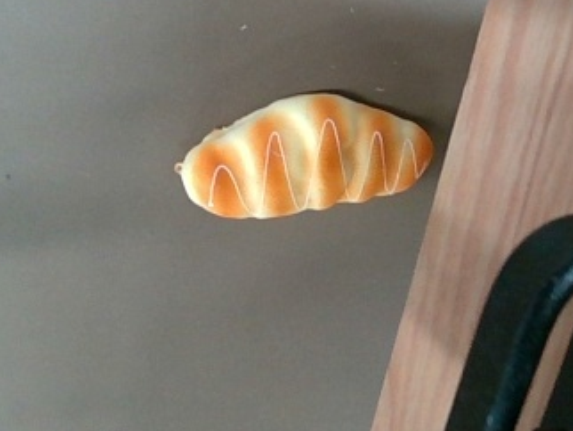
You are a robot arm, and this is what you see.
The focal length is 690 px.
Is there a bread roll in this image? Answer: Yes.
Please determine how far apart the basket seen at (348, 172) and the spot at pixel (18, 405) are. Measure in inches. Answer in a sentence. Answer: No basket in view, so I can't say.
Can you measure the spot at pixel (568, 121) to the spot at pixel (372, 24) (inches)? Tell me briefly. Answer: Estimated: 8.7 in.
Tell me the distance between the camera and the spot at pixel (105, 335). Measure in inches. Tell me briefly. Answer: Somewhere near 15.8 in.
